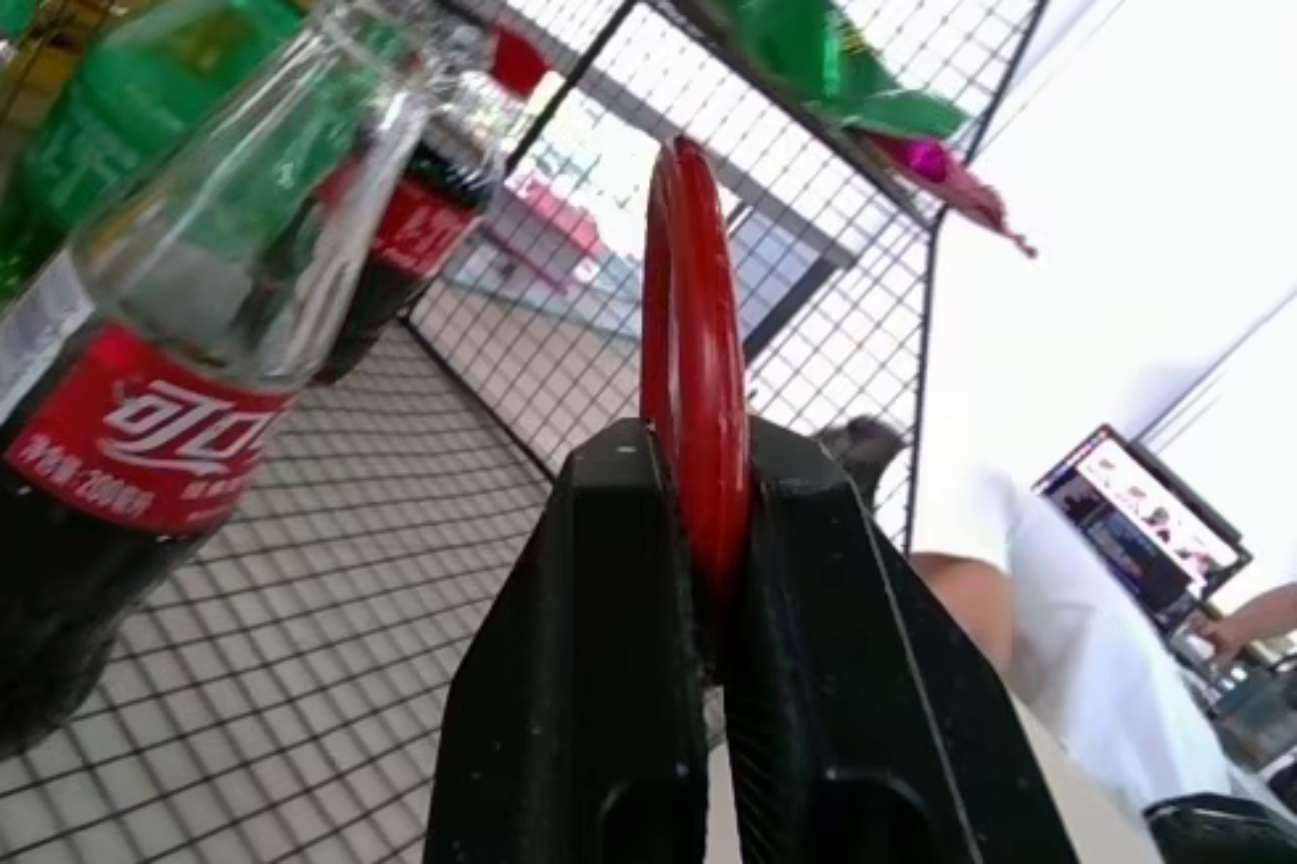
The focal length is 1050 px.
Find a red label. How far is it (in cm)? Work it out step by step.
Position in the image: (141, 442)
Edges: (48, 397), (247, 477)
Size in the image = sqrt((247 - 48)**2 + (477 - 397)**2) = 214 px
Actual size ~ 3.7 cm
Distance = focal length * actual size / size in the image = 1050 * 3.7 / 214 = 18.2 cm
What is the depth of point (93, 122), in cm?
25.4
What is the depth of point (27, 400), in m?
0.177
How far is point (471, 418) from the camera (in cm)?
51.6
